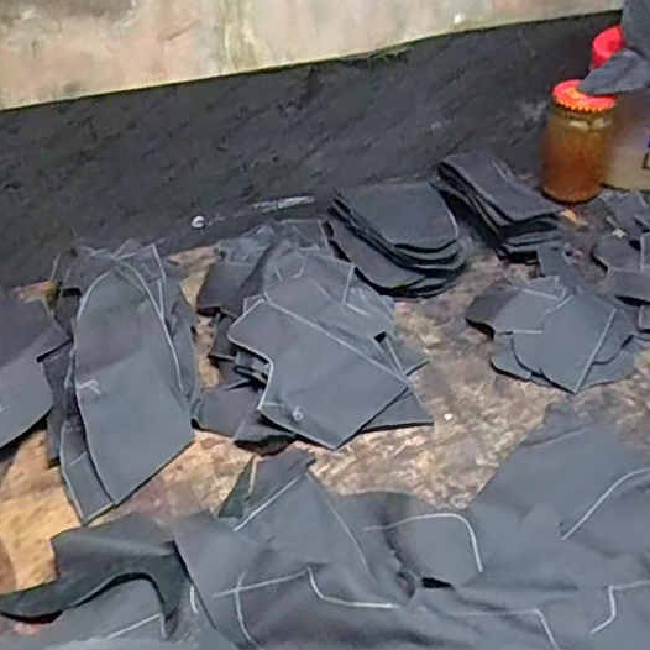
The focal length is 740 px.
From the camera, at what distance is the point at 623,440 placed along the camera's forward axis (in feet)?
1.707

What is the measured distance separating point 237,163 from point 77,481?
1.281 ft

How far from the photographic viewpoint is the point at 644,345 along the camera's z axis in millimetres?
594

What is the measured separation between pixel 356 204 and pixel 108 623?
17.41 inches

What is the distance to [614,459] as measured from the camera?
1.650ft

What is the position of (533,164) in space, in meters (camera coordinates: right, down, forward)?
(0.230, -0.177, 0.821)

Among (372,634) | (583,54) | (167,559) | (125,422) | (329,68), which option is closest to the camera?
(372,634)

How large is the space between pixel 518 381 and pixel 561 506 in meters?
0.120

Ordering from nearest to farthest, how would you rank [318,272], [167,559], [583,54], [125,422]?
[167,559]
[125,422]
[318,272]
[583,54]

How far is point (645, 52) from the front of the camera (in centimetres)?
70.1

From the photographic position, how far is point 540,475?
491 mm

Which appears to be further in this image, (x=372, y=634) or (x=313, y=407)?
(x=313, y=407)

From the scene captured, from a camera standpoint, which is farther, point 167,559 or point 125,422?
point 125,422

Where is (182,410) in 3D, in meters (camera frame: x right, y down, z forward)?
(-0.105, 0.063, 0.545)

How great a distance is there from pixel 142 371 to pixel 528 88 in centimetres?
52.2

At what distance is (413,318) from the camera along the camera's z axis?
641 mm

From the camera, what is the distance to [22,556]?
0.466 meters

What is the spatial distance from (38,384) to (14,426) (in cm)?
3.8

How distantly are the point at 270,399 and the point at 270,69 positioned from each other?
1.156ft

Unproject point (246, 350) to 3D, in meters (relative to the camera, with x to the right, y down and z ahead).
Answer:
(-0.060, 0.019, 0.569)

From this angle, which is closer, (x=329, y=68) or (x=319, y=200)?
(x=329, y=68)

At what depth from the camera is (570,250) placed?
702mm

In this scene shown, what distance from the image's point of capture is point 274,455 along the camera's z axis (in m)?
0.523
